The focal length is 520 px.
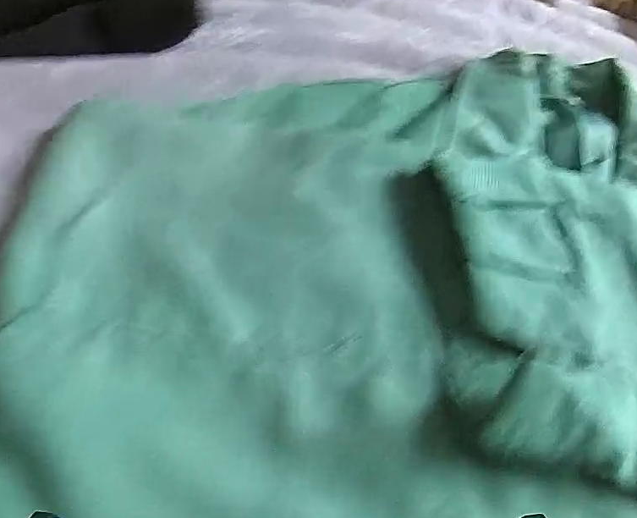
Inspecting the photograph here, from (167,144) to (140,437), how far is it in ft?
0.446

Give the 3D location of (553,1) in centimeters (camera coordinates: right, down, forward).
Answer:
(26.1, -29.9, 49.3)

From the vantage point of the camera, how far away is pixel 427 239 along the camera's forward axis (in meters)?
0.217

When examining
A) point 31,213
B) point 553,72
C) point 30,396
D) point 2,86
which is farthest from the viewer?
point 553,72

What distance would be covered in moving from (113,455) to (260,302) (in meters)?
0.076

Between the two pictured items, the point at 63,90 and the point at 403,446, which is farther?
the point at 63,90

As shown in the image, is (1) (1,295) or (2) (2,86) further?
(2) (2,86)

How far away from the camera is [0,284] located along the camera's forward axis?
16.8 centimetres

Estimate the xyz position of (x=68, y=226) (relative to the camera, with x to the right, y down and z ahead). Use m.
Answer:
(-0.098, -0.016, 0.191)

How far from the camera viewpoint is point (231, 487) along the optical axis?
0.475ft

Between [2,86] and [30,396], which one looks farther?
[2,86]

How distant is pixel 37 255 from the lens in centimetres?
17.9

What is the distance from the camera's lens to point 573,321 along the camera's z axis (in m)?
0.197

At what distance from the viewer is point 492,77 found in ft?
0.947

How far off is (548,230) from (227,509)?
0.605ft

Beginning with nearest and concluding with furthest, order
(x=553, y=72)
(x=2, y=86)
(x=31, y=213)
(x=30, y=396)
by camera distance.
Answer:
1. (x=30, y=396)
2. (x=31, y=213)
3. (x=2, y=86)
4. (x=553, y=72)

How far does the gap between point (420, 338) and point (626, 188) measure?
0.570 ft

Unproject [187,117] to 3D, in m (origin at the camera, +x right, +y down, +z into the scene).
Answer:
(-0.062, -0.070, 0.242)

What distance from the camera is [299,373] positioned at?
17.4 cm

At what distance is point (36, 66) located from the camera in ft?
0.860

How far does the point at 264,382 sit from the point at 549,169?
0.626ft

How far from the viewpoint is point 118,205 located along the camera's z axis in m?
0.202

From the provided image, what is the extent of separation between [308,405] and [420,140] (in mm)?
151
